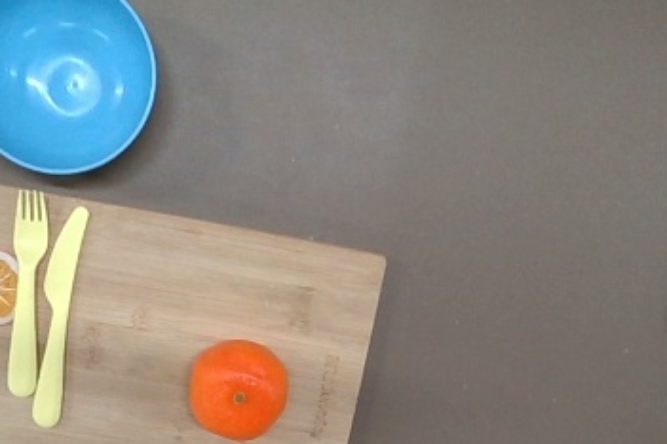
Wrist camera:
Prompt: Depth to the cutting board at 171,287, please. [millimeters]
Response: Around 571 millimeters

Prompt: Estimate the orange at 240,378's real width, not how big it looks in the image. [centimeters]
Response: Around 7.1 centimeters

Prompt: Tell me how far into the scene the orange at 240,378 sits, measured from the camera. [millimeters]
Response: Around 527 millimeters

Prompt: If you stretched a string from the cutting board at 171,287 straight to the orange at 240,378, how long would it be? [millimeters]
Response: Around 97 millimeters

